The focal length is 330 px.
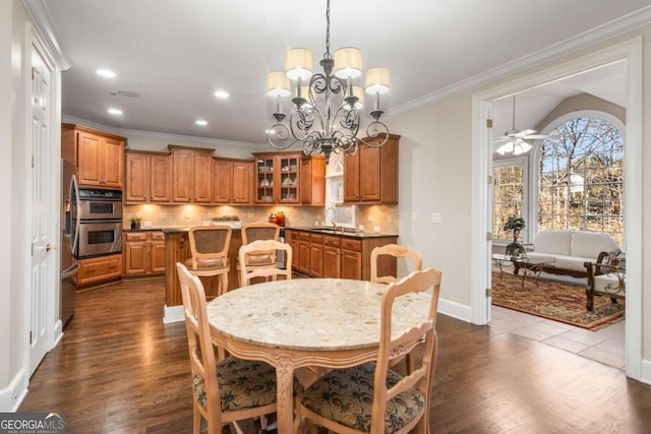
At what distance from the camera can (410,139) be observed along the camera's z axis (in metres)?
4.59

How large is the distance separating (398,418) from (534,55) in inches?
132

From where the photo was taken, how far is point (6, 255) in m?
1.95

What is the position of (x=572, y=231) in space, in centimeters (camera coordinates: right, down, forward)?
(447, 26, 602)

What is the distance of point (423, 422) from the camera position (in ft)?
4.81

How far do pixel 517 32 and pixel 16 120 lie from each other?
145 inches

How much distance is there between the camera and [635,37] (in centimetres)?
252

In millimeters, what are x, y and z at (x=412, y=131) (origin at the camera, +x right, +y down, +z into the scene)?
(1196, -1175, 4566)

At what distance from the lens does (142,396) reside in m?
2.19

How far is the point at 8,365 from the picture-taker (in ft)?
6.53

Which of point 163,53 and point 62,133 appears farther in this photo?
point 62,133

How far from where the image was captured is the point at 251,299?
1888mm

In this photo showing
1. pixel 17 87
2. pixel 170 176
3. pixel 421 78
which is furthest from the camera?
pixel 170 176

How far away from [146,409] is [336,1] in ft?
9.72

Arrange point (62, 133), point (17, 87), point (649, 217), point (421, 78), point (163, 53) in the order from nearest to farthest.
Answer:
point (17, 87) < point (649, 217) < point (163, 53) < point (421, 78) < point (62, 133)

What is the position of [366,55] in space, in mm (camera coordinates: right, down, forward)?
(392, -1538, 3158)

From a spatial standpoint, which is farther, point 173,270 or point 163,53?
point 173,270

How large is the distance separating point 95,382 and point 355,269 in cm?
308

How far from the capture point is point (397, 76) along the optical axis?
12.0ft

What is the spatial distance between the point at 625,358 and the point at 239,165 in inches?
252

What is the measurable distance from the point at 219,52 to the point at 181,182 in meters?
3.82

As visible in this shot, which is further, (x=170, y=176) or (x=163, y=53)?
(x=170, y=176)

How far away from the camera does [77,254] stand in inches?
190
